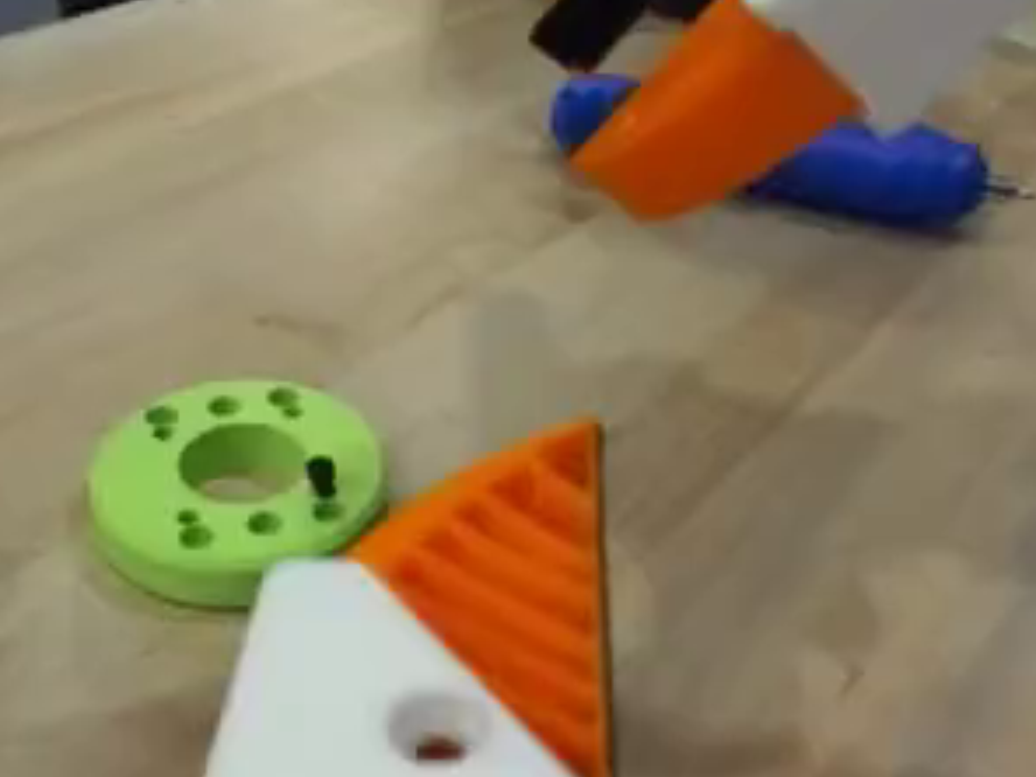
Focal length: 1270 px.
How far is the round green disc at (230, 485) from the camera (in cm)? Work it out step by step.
Real size ≈ 8.8 cm
Edge pixels: (108, 558), (352, 414)
Size in the image = √((352 - 108)² + (558 - 414)²) = 283 px
Distance = focal length × real size / size in the image = 1270 × 8.8 / 283 = 39.5 cm
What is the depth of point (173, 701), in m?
0.344
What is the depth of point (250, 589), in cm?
36.4
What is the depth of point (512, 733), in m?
0.113
